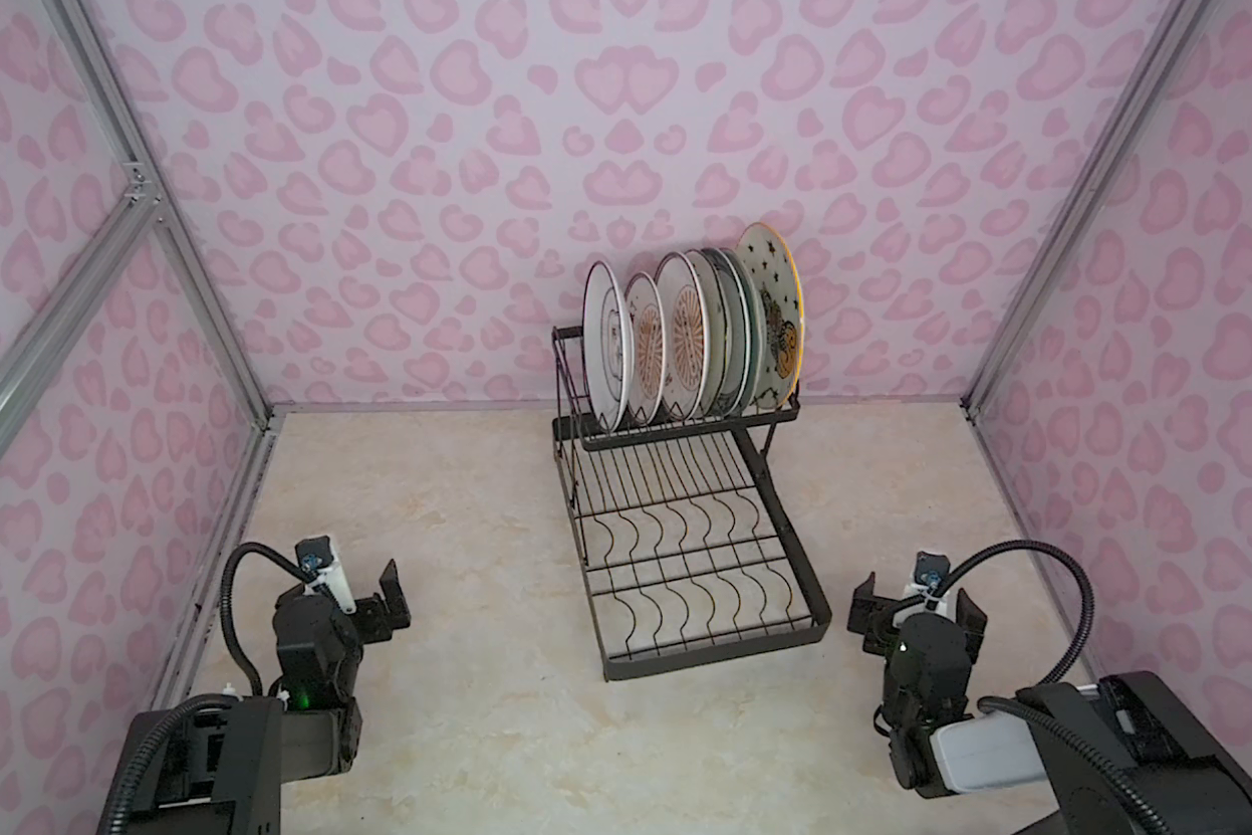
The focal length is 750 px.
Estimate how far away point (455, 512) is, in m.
1.099
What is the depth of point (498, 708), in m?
0.911
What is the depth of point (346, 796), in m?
0.848
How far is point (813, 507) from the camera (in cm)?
109.9
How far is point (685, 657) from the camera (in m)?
0.926
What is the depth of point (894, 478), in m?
1.136
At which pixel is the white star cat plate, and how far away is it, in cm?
(784, 342), 86.8 cm
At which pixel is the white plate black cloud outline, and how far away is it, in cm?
(600, 355), 94.7 cm
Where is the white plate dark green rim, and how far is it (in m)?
(737, 384), 0.840 m
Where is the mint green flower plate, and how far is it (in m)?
(740, 386), 0.841 m
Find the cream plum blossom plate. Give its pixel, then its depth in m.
(713, 391), 0.837 m
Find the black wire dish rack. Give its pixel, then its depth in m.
(694, 550), 1.030 m
